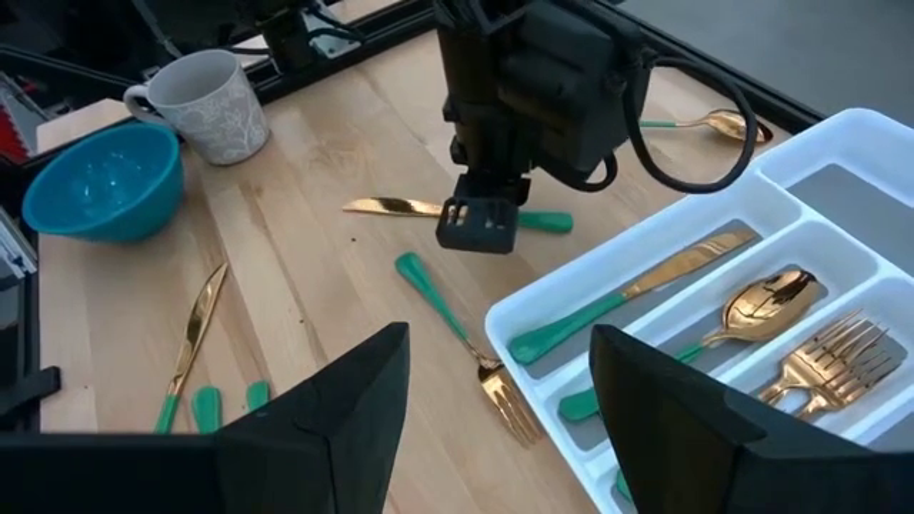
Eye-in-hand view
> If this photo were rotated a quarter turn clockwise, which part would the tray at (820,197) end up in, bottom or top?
Bottom
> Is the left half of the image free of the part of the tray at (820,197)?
Yes
